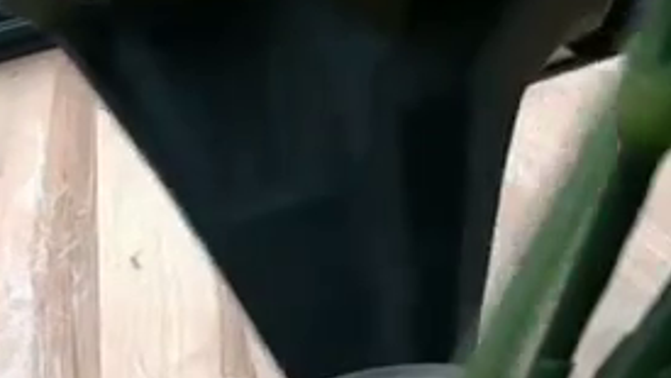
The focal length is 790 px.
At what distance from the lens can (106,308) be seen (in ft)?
0.911

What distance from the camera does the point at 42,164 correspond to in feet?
1.253

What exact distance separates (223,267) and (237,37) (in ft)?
0.102

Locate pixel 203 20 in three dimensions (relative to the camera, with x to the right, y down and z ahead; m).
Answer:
(-0.017, -0.022, 0.109)

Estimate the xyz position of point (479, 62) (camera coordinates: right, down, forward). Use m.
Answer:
(0.022, -0.019, 0.119)

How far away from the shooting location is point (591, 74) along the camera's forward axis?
35.2 cm

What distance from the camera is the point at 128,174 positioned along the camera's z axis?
1.170ft

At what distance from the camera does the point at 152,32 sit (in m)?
0.112

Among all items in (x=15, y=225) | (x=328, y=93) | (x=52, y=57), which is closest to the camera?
(x=328, y=93)

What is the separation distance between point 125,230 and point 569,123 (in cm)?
18.3

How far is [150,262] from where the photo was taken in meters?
0.296

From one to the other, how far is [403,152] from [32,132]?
343 millimetres

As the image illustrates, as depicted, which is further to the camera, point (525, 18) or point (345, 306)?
point (525, 18)

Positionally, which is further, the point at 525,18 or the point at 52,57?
the point at 52,57

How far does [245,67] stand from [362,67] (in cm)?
1.5

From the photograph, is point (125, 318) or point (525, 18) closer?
point (525, 18)

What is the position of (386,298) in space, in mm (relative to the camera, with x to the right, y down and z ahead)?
(7, 15, 105)

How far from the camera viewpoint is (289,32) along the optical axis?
0.339ft

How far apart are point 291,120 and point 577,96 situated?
0.848 ft

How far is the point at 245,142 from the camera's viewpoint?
0.108m

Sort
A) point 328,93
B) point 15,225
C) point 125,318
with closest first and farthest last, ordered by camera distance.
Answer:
point 328,93
point 125,318
point 15,225

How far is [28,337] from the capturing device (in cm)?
27.2

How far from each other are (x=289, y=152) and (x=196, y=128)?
1.4 cm
